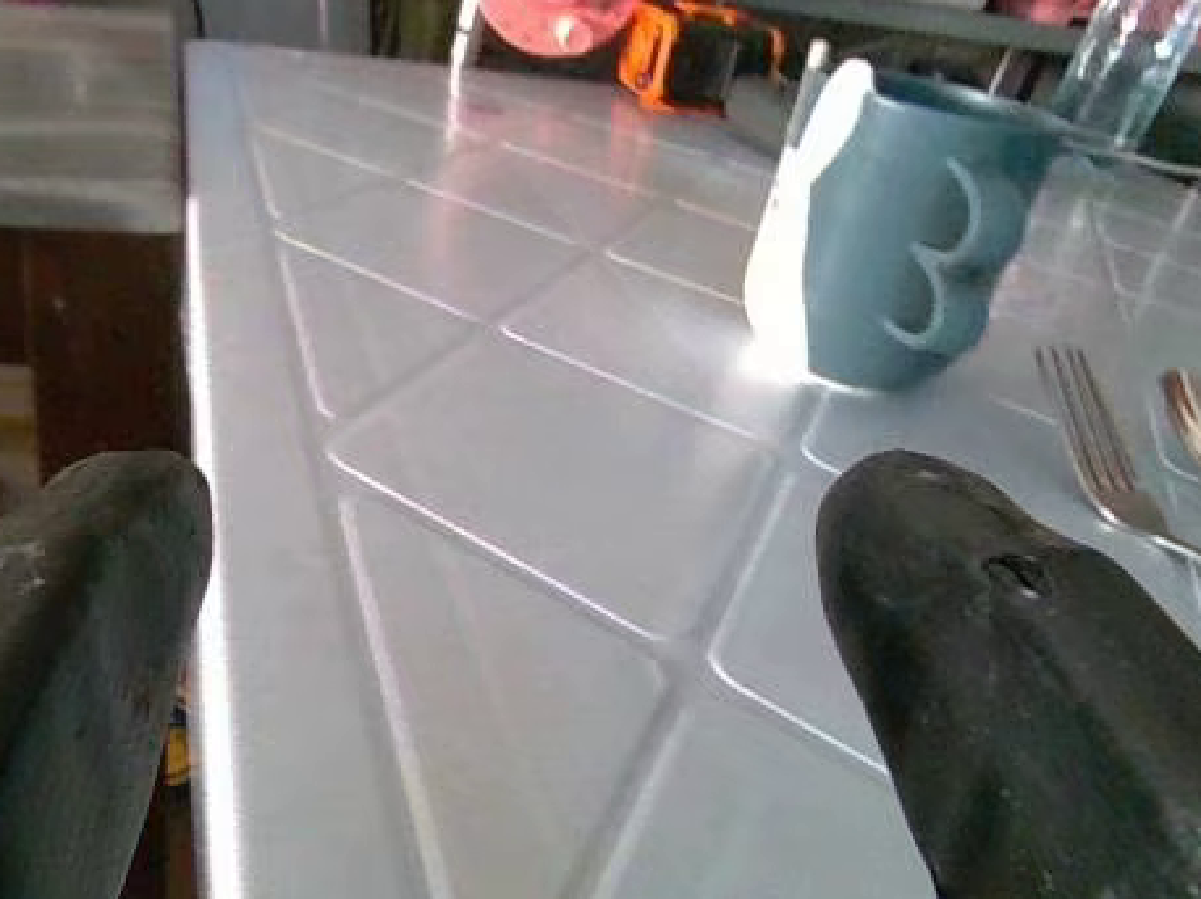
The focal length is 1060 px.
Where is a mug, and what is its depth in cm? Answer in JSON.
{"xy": [905, 176], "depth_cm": 30.3}
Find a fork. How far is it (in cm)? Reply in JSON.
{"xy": [1105, 470], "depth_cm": 32.3}
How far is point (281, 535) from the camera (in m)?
0.239
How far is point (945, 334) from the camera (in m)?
0.323
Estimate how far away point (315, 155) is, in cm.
50.6
